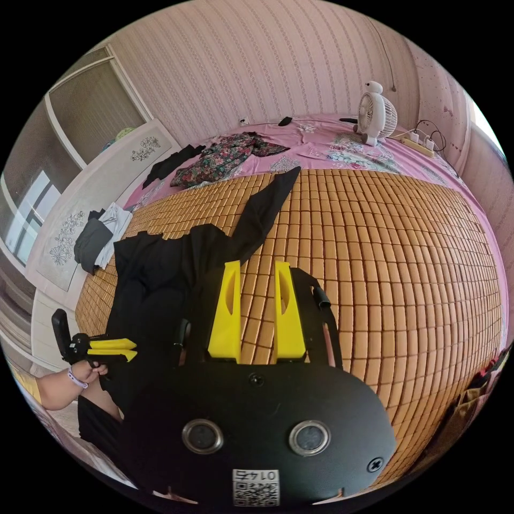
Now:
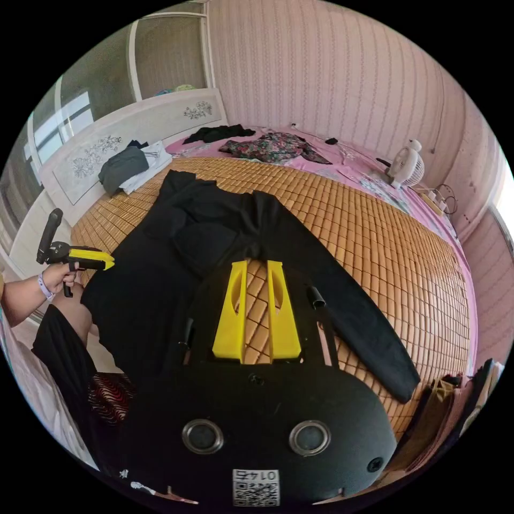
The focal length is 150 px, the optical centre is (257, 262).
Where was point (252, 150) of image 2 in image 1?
[197, 173]
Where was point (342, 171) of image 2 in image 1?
[303, 152]
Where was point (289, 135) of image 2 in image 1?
[236, 135]
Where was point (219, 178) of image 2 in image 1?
[169, 226]
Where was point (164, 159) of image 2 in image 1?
[124, 219]
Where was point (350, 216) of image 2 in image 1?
[324, 217]
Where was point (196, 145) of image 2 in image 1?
[153, 186]
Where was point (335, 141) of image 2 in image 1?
[289, 120]
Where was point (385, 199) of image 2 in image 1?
[366, 165]
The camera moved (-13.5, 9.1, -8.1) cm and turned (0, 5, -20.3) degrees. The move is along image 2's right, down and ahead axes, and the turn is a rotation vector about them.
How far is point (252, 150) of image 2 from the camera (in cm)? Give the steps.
Same point in image 1: (197, 173)
Lens distortion: too large to triangulate
Depth by eye ≈ 60.7 cm
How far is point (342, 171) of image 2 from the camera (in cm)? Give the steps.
Same point in image 1: (303, 152)
Lens distortion: too large to triangulate
Depth by eye ≈ 58.8 cm
